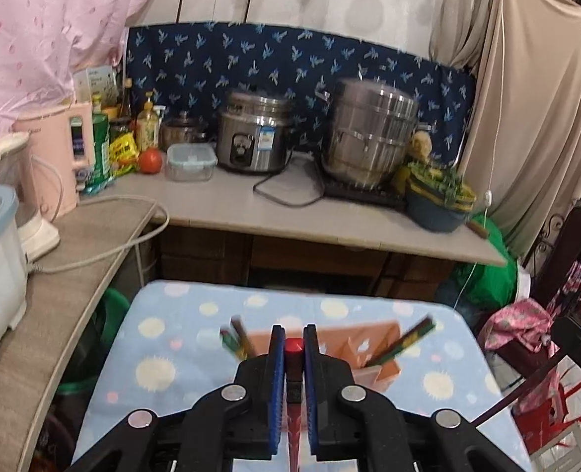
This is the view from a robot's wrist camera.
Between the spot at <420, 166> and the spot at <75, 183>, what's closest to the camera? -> The spot at <75, 183>
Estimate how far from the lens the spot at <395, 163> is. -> 90.2cm
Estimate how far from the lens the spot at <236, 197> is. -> 82.9cm
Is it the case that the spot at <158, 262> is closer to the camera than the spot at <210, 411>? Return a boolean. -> False
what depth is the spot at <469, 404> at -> 39.3cm
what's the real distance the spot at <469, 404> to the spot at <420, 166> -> 73.2cm
